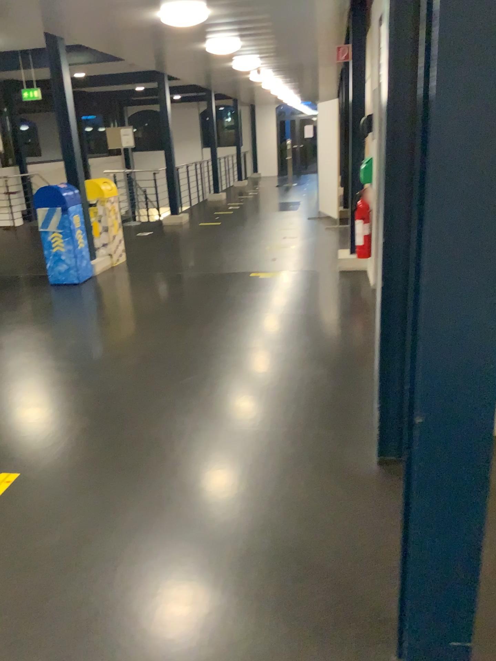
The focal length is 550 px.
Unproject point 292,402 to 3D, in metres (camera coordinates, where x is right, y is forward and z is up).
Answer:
(0.25, 3.10, -0.45)

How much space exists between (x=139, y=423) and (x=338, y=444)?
107 cm

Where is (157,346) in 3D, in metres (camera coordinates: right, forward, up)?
(-0.66, 4.05, -0.17)

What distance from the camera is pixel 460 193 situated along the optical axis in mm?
1025

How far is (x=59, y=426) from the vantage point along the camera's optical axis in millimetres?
2963

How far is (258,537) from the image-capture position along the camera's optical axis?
2.07 metres

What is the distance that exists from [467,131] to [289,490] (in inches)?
68.0

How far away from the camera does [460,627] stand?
4.48 ft

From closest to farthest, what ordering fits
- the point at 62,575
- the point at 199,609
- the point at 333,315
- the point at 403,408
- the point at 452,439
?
the point at 452,439 < the point at 199,609 < the point at 62,575 < the point at 403,408 < the point at 333,315

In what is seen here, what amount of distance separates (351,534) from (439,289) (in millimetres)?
1286

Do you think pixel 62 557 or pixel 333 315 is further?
pixel 333 315

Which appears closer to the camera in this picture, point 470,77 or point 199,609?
point 470,77

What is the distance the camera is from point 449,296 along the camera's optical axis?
1.09 m

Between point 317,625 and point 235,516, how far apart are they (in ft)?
1.93

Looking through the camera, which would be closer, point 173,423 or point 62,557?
point 62,557

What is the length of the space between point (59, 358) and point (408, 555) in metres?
3.12

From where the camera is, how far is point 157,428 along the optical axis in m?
2.90

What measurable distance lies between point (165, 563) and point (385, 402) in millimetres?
1111

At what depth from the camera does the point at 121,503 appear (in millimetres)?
2311

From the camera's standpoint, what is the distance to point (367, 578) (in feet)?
6.08

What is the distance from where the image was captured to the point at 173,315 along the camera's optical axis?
471 centimetres

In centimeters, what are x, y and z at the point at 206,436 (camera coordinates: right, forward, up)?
(-21, 281, -58)

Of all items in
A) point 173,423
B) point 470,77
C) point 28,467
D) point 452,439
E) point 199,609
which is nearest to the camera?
point 470,77
